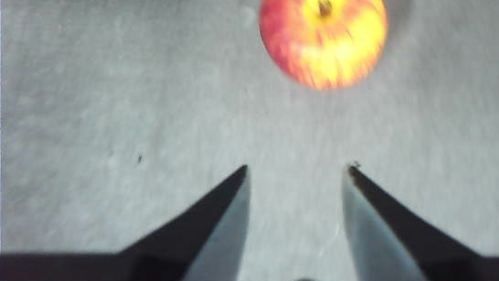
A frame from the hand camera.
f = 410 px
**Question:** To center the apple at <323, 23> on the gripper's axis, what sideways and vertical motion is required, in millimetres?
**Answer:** It's 14 millimetres to the right and 28 millimetres up.

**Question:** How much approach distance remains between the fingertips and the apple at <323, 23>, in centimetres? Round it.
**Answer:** 11 centimetres ahead.

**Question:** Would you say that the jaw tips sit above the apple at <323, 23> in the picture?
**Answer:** No.

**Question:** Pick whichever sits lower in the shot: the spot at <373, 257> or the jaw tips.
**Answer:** The spot at <373, 257> is lower in the shot.

